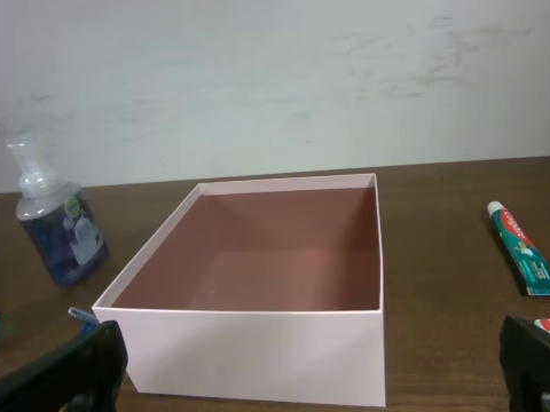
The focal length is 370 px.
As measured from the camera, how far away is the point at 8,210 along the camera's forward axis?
69.9 centimetres

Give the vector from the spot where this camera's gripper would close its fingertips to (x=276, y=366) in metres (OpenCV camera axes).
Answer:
(-0.005, 0.072, 0.151)

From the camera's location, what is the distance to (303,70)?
0.557m

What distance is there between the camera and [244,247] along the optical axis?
450 mm

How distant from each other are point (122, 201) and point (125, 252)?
0.181 meters

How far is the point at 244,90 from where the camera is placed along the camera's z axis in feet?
1.942

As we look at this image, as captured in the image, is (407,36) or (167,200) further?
(167,200)

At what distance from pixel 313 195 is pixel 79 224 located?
0.274 meters

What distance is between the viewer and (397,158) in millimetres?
598

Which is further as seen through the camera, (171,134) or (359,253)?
(171,134)

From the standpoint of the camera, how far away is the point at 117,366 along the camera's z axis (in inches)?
3.77

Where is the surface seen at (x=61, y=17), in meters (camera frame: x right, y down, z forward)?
(-0.326, -0.289, 0.590)

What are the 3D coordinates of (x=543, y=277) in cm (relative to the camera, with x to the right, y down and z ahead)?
(24.0, 6.4, 31.3)

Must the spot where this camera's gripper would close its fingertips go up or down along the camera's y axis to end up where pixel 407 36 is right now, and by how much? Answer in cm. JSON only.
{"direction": "up", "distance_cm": 27.3}

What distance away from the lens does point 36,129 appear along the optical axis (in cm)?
70.4

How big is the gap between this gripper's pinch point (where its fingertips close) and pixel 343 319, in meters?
0.125

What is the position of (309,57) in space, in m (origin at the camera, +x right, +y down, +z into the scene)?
(0.053, -0.220, 0.547)

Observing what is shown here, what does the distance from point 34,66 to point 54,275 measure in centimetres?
39.0

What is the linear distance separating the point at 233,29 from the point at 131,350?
459 millimetres

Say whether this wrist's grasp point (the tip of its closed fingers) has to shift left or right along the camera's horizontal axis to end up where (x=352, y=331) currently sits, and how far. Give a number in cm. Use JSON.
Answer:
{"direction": "right", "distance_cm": 3.9}

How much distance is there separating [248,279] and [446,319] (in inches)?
7.94

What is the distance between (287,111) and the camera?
0.595 metres

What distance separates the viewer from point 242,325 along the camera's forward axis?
231mm

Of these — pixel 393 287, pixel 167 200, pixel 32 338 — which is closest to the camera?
pixel 393 287

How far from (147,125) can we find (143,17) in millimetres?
170

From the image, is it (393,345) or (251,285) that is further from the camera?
(251,285)

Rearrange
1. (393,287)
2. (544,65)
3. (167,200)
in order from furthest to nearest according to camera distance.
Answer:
(167,200) > (544,65) > (393,287)
